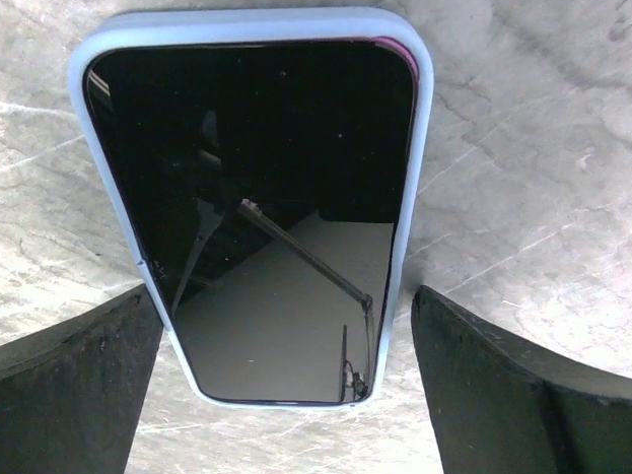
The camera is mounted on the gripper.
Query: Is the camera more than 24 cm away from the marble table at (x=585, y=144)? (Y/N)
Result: N
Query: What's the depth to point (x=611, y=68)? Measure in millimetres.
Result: Maybe 99 mm.
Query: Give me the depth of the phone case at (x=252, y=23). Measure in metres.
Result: That's 0.084 m.
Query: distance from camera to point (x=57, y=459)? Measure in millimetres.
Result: That's 83 mm.
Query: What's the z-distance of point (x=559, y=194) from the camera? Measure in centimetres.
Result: 12.2 cm from the camera.
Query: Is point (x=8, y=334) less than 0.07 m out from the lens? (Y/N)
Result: N
